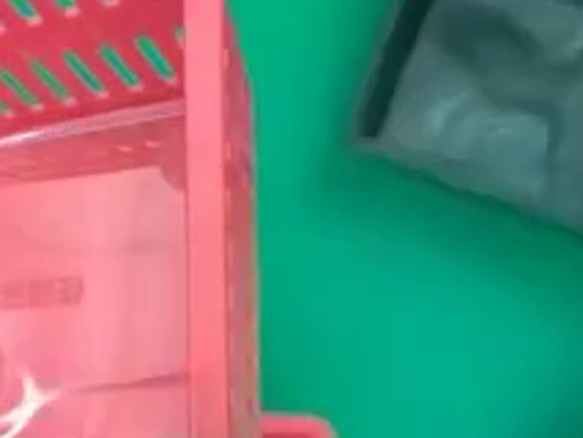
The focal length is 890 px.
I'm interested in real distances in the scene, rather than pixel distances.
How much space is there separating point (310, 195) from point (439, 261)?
5.1 cm

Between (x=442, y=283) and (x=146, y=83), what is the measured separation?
18.7 cm

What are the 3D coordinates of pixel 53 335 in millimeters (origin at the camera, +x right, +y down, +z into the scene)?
(-47, 23, 170)

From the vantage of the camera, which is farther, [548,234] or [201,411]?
[548,234]

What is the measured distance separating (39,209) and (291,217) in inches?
6.38

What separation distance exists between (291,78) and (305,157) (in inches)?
1.16

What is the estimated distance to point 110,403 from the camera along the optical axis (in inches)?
6.47

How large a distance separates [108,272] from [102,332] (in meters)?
0.012

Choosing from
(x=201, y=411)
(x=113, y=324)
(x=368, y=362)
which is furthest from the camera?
(x=368, y=362)

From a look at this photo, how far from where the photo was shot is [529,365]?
32.8cm

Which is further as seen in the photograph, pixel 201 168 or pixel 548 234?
pixel 548 234

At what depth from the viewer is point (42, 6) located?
14.8 cm

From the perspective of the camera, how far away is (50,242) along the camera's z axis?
175mm

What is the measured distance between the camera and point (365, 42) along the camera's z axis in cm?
34.1

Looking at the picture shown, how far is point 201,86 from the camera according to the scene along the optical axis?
0.112 m

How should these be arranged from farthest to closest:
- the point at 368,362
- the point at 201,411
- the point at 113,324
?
the point at 368,362 → the point at 113,324 → the point at 201,411

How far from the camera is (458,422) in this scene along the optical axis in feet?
1.064

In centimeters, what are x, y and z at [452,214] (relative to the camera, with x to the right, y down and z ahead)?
(5.5, 0.0, 33.4)

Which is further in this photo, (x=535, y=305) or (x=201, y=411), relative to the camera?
(x=535, y=305)

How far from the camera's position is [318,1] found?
342 millimetres

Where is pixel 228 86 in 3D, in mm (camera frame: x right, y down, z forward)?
(-9, -18, 123)

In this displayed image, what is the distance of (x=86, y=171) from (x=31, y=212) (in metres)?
0.014

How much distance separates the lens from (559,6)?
13.57 inches
